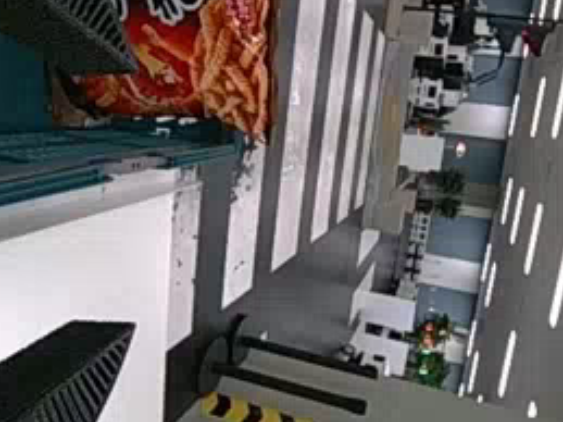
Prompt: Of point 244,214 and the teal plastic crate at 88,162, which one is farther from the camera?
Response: Point 244,214 is deeper.

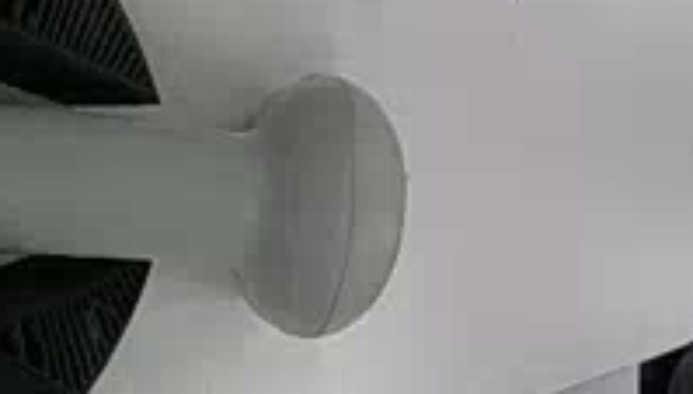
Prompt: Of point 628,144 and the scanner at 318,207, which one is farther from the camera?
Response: Point 628,144 is deeper.

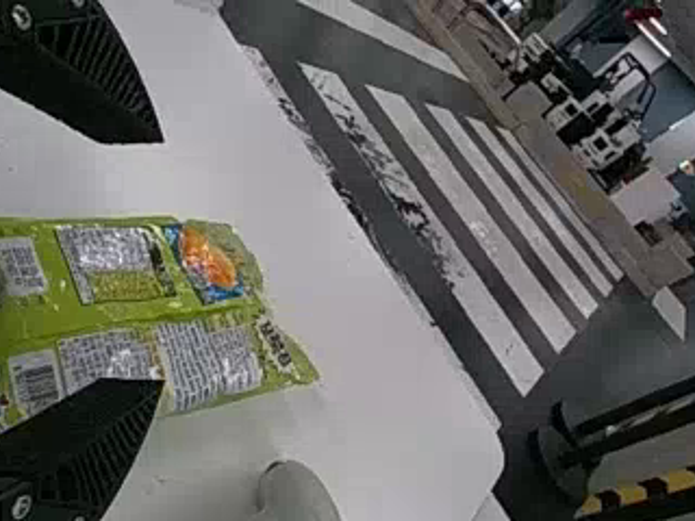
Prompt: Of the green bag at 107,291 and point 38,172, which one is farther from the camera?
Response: Point 38,172 is deeper.

